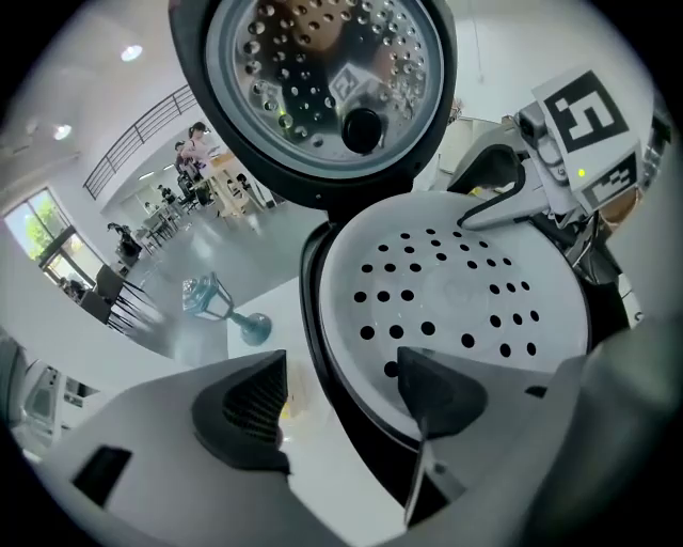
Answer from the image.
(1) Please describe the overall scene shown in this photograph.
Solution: A gripper's fingers are in the foreground, close to an open cooker holding a white tray with holes, while another robotic gripper bearing black-and-white markers reaches in from the right. Behind them is a bright, spacious room with a grey floor, chairs, a window and people in the distance.
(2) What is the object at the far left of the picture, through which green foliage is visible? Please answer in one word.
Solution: Window
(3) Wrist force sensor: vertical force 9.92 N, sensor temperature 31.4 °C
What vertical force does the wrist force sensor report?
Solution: 9.92 N
(4) How far are the white perforated steamer tray at pixel (459, 287) and the surface at (303, 370) from each other? Use metres. Number only.
Solution: 0.272
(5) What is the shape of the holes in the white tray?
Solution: The holes are round.
